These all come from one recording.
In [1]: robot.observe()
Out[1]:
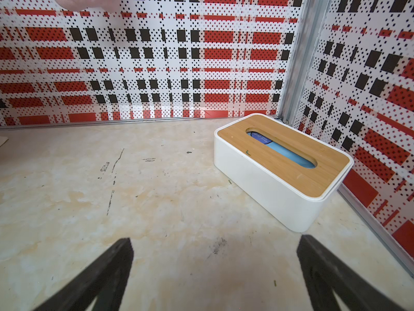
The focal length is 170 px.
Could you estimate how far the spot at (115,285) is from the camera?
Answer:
8.2 centimetres
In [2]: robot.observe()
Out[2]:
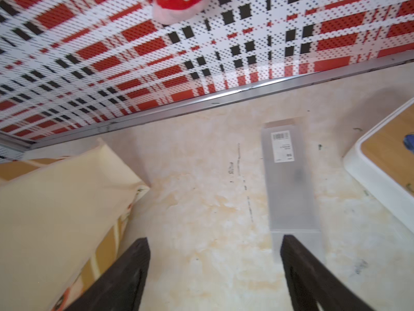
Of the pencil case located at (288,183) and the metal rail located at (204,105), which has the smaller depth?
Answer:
the pencil case
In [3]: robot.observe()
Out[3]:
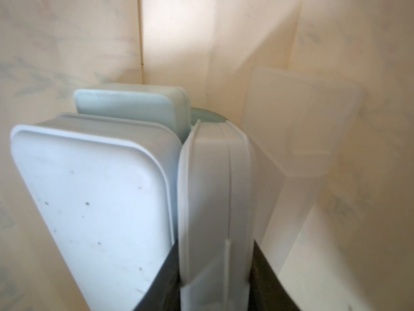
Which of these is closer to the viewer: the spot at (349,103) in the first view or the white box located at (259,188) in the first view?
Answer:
the white box located at (259,188) in the first view
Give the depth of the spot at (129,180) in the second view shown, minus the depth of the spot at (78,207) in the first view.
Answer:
9.8 centimetres
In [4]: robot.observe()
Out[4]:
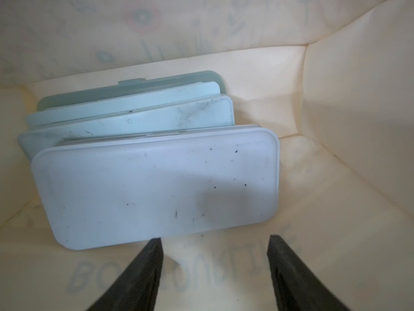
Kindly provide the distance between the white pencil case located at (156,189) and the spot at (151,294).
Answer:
8.5 centimetres
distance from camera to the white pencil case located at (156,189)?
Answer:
15.9 centimetres
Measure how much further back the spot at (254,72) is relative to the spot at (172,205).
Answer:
3.6 centimetres
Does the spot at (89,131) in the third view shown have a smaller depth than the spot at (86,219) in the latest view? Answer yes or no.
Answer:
yes
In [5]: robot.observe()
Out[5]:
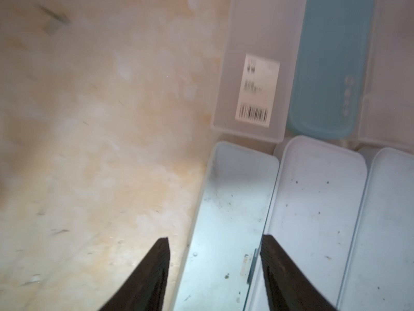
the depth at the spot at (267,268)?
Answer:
8.6 centimetres
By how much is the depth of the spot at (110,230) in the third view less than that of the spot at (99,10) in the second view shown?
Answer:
20.9 centimetres
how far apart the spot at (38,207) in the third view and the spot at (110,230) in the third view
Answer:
4.8 centimetres
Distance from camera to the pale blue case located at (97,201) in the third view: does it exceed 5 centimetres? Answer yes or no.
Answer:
yes
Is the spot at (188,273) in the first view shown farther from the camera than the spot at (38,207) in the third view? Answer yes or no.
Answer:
yes
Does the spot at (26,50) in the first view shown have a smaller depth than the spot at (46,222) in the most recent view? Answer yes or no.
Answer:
no
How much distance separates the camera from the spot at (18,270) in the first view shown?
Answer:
19.1 centimetres
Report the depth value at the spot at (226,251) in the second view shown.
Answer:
30.3 centimetres
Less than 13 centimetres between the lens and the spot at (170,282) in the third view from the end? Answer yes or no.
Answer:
yes
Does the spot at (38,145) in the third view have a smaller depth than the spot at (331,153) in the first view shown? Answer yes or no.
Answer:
yes
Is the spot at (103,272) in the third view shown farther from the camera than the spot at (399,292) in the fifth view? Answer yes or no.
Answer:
no
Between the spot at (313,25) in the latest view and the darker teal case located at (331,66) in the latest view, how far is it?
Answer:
4.4 centimetres
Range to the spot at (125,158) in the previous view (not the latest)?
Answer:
14.9 centimetres
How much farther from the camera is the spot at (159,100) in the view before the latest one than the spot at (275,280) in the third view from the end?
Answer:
11.2 centimetres
